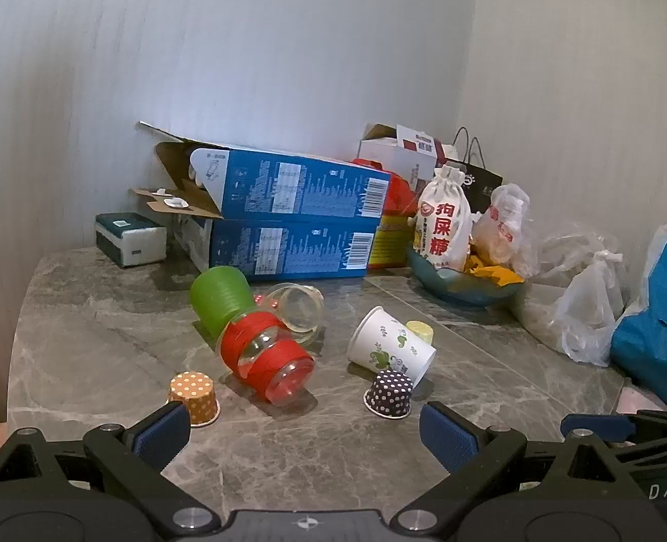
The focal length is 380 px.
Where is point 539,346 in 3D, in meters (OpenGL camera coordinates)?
(0.360, -0.119, -0.581)

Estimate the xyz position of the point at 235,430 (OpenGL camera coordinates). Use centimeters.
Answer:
(-8.0, -13.1, -28.8)

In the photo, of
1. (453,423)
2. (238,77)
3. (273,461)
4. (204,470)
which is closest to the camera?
(453,423)

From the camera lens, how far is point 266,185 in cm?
53.9

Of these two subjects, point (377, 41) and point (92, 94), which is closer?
point (92, 94)

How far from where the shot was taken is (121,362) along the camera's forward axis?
333mm

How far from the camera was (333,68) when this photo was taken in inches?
32.27

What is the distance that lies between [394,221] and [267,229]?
0.302m

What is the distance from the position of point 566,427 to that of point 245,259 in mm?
483

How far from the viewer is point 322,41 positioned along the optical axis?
0.776 metres

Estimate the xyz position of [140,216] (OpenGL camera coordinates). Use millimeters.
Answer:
(-348, 108, -630)

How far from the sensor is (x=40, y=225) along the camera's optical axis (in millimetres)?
550

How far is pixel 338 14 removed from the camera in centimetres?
76.8

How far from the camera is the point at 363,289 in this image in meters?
0.665

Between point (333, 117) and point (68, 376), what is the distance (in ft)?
2.598

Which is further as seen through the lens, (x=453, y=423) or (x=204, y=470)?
(x=204, y=470)

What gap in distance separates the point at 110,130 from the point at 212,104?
0.209 metres

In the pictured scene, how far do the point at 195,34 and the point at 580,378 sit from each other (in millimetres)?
917

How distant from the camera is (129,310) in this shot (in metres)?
0.433

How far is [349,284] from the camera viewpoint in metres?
0.675

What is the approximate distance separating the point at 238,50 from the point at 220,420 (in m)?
0.707

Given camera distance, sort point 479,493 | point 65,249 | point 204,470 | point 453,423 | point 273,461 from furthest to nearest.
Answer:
point 65,249
point 273,461
point 204,470
point 453,423
point 479,493
